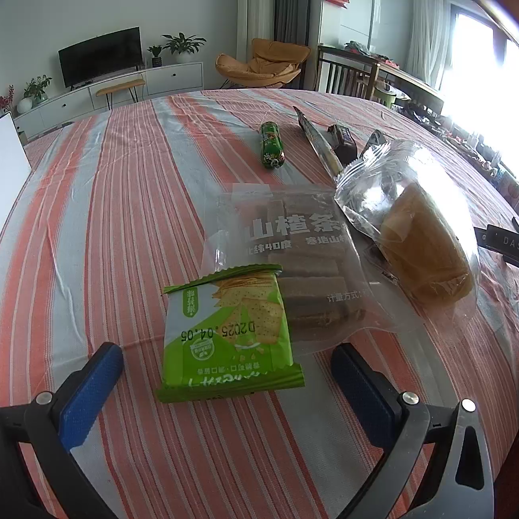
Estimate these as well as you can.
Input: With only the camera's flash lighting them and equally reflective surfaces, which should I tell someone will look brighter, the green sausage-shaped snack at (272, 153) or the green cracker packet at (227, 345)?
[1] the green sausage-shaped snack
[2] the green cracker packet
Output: 2
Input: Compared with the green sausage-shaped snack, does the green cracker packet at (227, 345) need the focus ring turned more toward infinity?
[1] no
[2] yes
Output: 1
